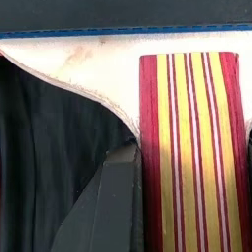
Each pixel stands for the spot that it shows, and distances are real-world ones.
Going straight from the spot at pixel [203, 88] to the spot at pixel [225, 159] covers 2.0 cm.
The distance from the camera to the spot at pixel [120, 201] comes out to 7.0 cm.
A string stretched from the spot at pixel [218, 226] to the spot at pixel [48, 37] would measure 6.9 cm.
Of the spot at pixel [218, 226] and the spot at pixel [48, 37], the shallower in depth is the spot at pixel [218, 226].
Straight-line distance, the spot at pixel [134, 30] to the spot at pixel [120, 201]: 5.7 cm.
